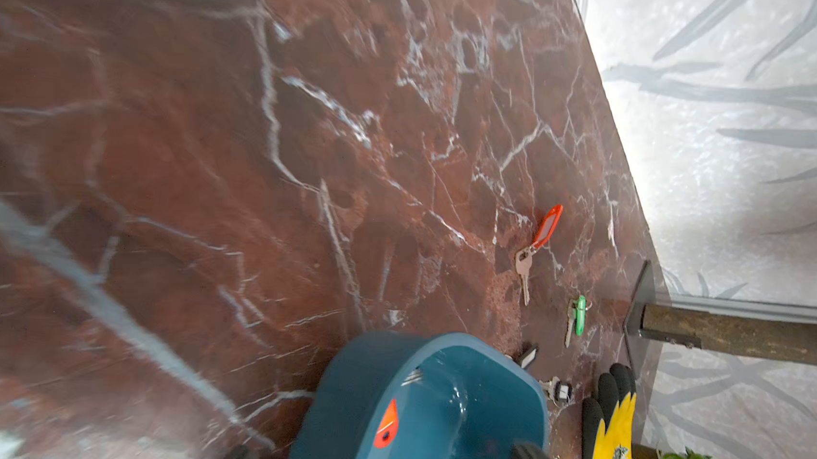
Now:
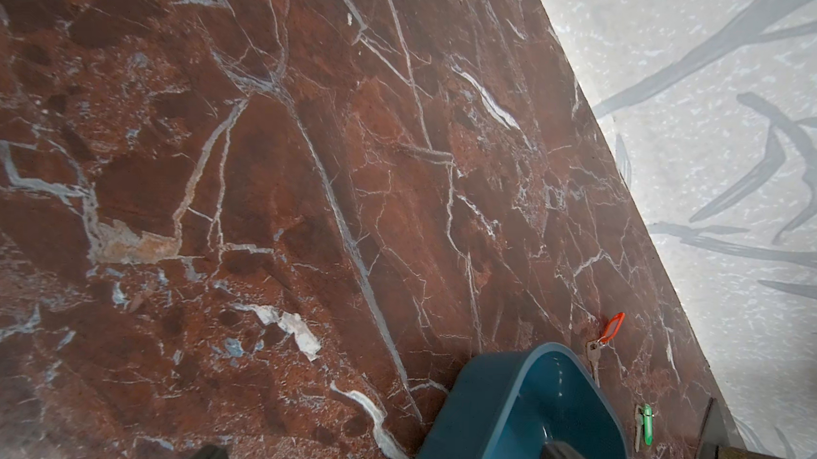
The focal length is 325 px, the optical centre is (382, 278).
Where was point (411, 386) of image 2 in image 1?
[245, 416]
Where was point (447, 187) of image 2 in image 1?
[256, 66]
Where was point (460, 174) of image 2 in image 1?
[284, 34]
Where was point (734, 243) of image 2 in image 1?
[701, 85]
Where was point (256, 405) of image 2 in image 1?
out of view
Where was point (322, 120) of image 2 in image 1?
out of view
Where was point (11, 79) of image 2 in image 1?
out of view
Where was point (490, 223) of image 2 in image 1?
[359, 120]
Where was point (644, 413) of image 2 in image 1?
[577, 306]
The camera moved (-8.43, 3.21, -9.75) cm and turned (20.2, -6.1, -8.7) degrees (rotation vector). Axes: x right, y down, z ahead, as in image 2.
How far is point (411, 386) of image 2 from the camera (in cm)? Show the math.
Match in image 1: (245, 416)
Lens distortion: small, but non-square pixels can throw off triangulation
Depth: about 23.2 cm
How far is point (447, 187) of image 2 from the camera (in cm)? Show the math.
Match in image 1: (256, 66)
Lens distortion: small, but non-square pixels can throw off triangulation
Depth: about 27.4 cm
